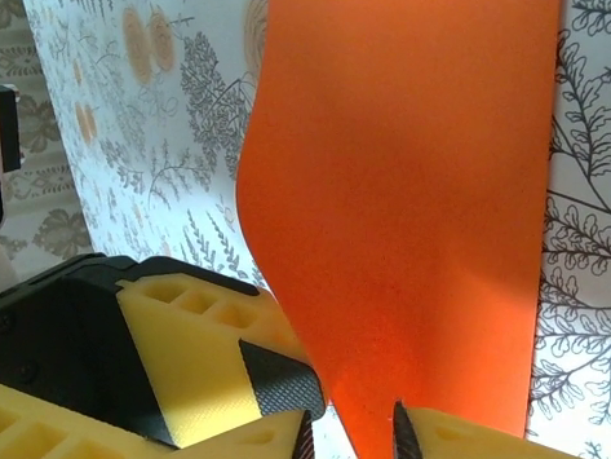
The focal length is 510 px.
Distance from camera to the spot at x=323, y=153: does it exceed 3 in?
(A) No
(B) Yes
(B) Yes

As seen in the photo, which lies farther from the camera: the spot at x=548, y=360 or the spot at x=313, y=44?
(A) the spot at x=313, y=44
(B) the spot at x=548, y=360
(A) the spot at x=313, y=44

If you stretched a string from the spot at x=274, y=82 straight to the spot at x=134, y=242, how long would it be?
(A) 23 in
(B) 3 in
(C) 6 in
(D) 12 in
(D) 12 in

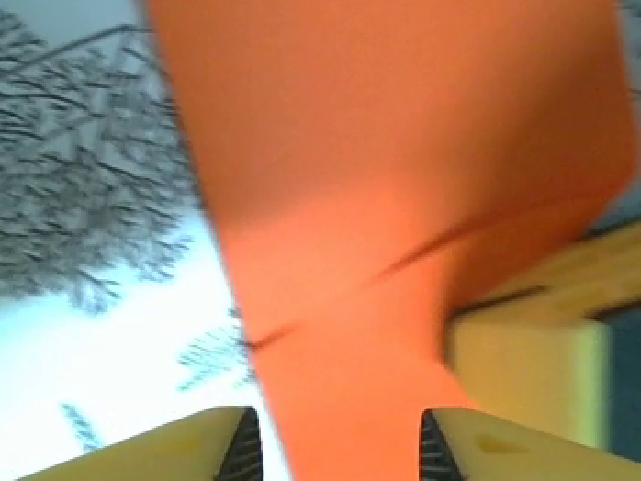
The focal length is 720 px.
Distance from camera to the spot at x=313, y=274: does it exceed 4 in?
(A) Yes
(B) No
(A) Yes

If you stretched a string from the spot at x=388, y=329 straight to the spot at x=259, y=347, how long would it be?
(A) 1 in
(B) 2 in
(A) 1 in

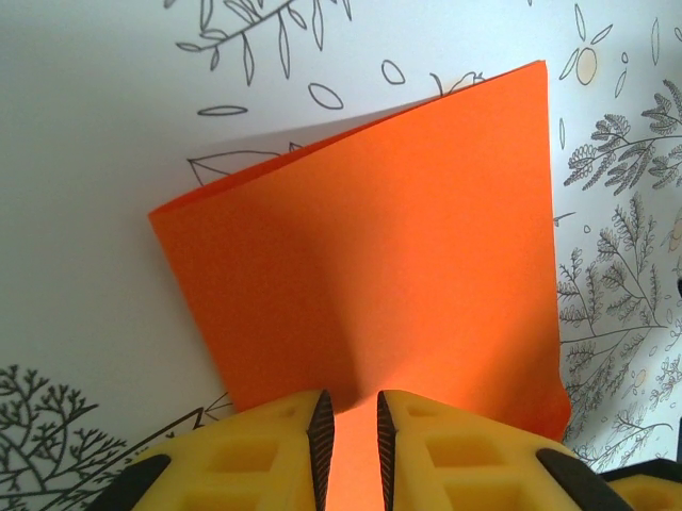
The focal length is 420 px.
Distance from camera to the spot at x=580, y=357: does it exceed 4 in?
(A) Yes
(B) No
(A) Yes

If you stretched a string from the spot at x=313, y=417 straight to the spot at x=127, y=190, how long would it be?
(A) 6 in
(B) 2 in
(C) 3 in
(B) 2 in

